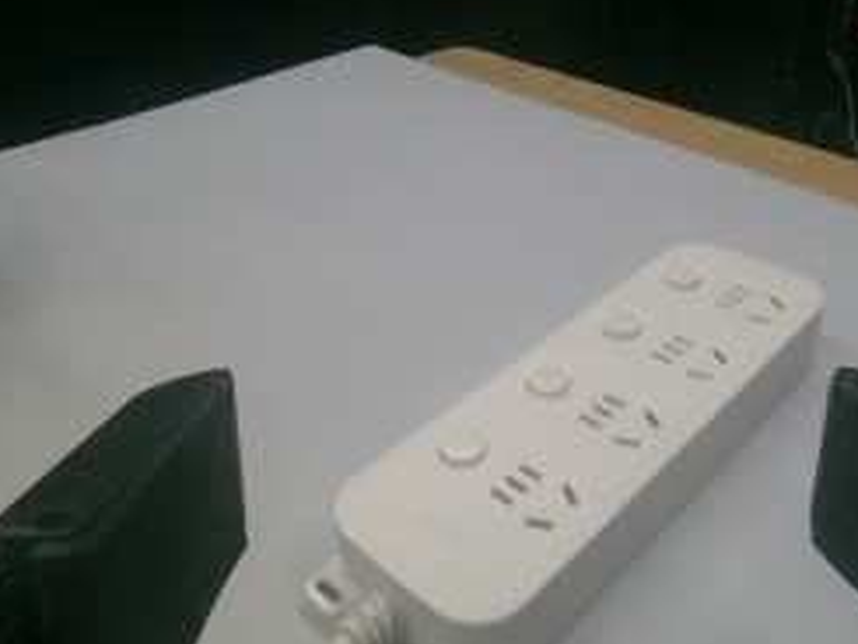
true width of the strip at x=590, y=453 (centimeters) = 7
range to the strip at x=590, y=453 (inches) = 9
